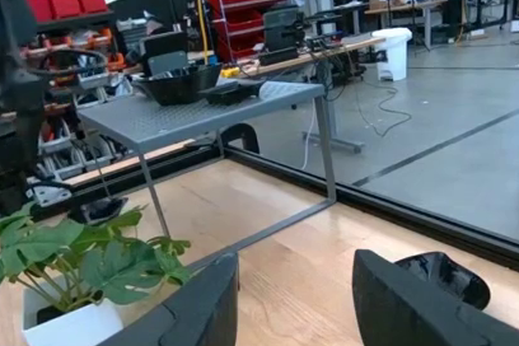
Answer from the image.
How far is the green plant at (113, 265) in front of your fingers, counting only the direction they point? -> roughly 16.7 cm
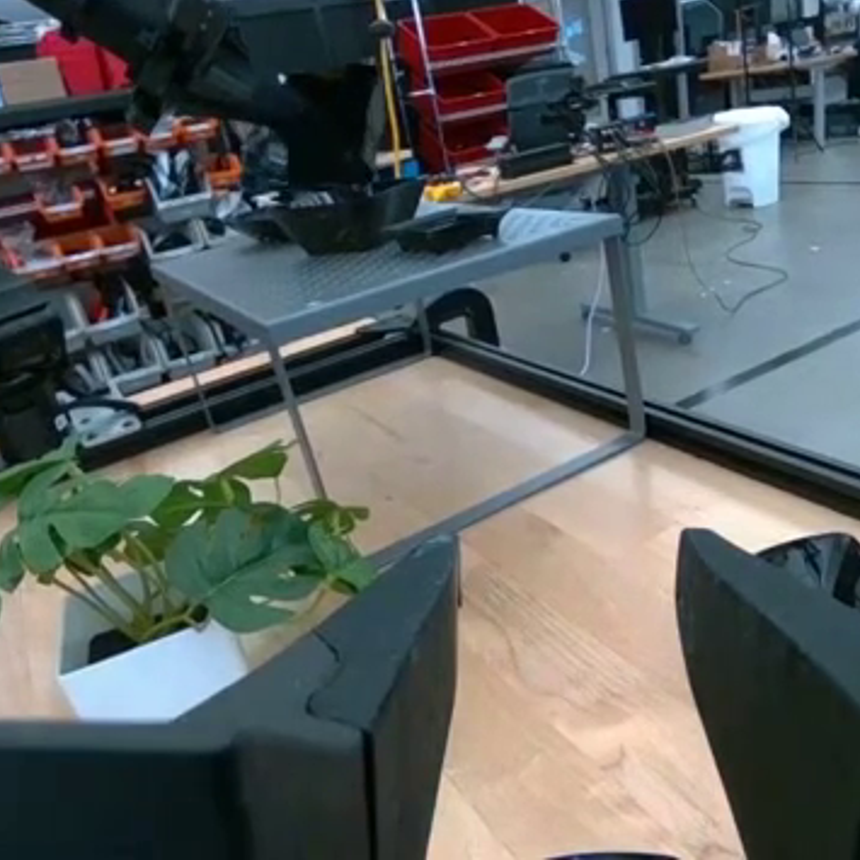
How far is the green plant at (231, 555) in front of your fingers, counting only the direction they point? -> roughly 16.8 cm
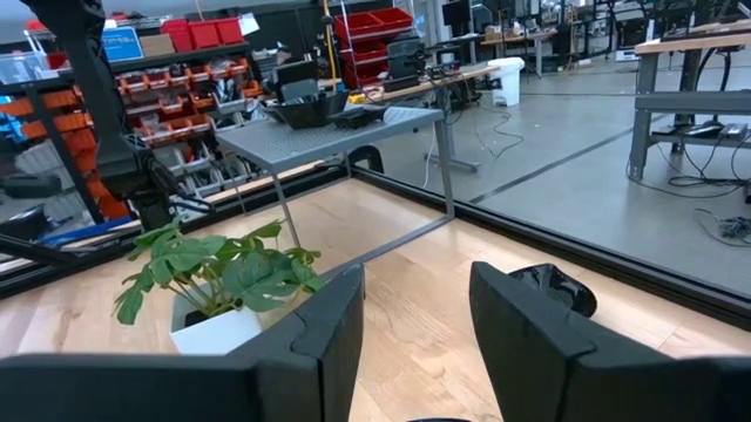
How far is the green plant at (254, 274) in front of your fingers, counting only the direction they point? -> roughly 16.9 cm
